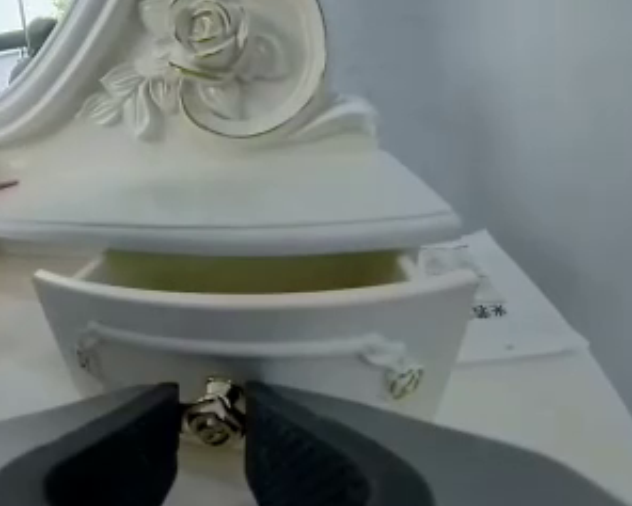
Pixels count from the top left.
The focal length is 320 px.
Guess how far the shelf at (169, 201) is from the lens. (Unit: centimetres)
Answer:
Approximately 15.2 cm.
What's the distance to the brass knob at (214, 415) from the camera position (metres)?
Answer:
Approximately 0.099 m.
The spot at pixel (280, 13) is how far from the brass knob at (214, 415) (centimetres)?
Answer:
Approximately 23.7 cm.
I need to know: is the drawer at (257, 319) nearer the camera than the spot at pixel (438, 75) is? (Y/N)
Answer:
Y.
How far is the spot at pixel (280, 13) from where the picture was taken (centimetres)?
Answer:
Approximately 19.0 cm.
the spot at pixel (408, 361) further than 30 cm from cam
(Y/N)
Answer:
N.
